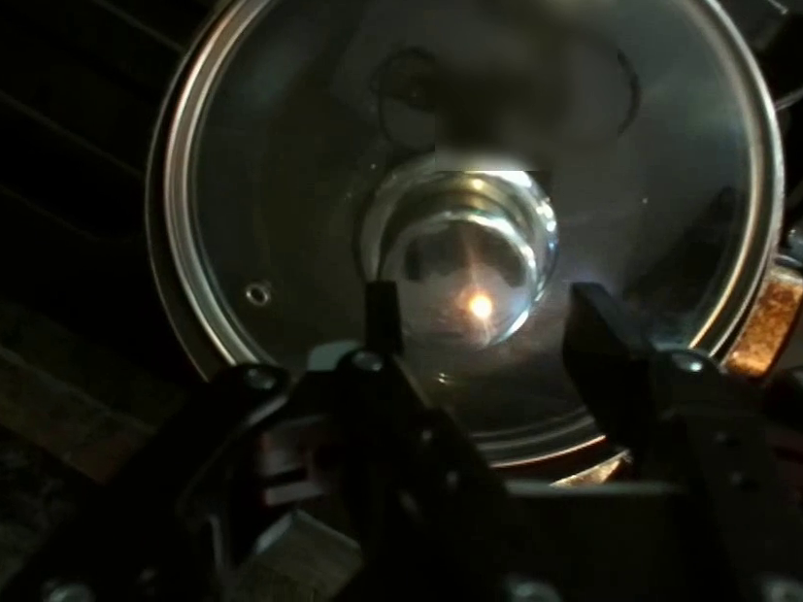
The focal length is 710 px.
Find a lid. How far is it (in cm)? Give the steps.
Pixel: (468, 117)
Edge pixels: (195, 53), (760, 273)
Span in the image = sqrt((760 - 195)^2 + (273 - 53)^2) = 606 px
True span: about 17.4 cm
Depth = focal length * true span / span in the image = 710 * 17.4 / 606 = 20.4 cm
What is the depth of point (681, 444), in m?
0.096
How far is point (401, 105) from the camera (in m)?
0.213
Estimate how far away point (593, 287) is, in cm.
16.0
